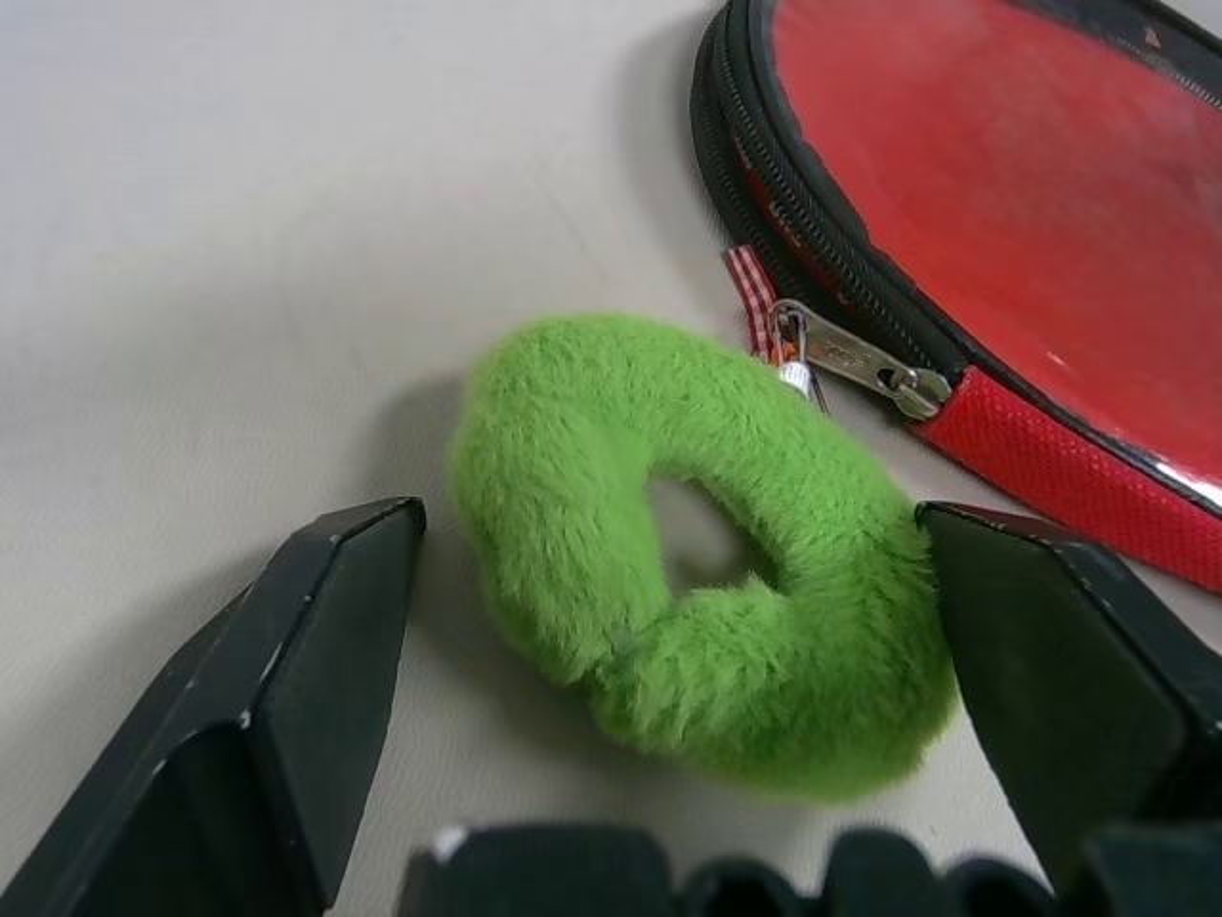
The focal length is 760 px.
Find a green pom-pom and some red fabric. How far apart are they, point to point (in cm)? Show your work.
Green pom-pom: pixel (808, 686), depth ≈ 8.8 cm
Red fabric: pixel (999, 434), depth ≈ 12.5 cm
Offset across the image ≈ 5.2 cm
Depth offset = 12.5 − 8.8 = 3.7 cm
Distance = √(offset across the image² + depth offset²) = √(5.2² + 3.7²) = 6.4 cm
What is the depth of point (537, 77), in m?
0.164
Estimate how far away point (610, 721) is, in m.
0.086
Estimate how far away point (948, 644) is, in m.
0.093
